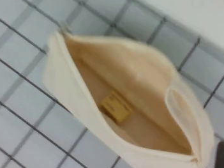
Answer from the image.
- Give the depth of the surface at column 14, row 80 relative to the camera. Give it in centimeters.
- 48.4 centimeters
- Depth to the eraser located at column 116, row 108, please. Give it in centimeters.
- 46.1 centimeters
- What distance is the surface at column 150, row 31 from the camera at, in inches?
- 20.8 inches
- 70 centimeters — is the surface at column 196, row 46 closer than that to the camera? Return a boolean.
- true
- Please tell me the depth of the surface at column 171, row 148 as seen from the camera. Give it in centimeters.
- 45.8 centimeters
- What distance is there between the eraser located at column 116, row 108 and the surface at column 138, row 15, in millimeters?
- 145 millimeters
